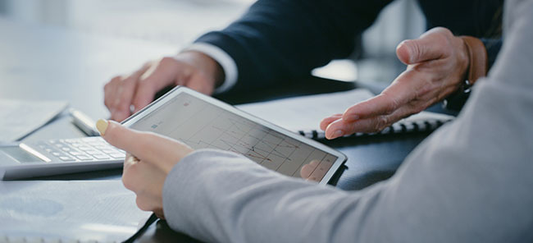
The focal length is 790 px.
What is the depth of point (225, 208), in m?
0.60
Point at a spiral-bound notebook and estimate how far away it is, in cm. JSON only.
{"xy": [330, 105], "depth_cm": 103.1}
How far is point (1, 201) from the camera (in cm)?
70.0
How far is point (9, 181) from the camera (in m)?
0.74
